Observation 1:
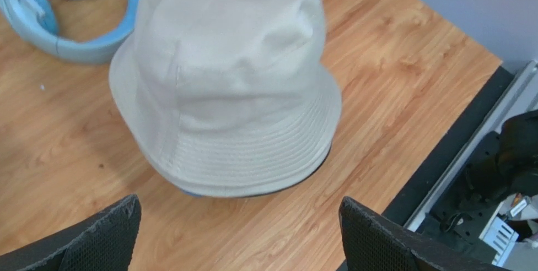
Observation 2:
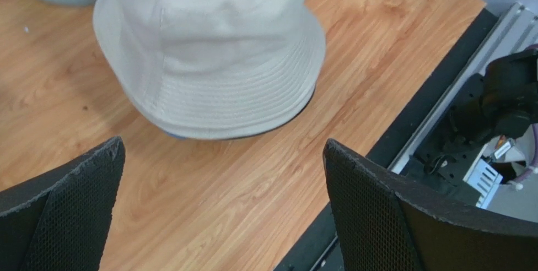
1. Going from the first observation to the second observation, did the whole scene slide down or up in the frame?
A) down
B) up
B
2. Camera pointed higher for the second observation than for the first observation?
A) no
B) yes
A
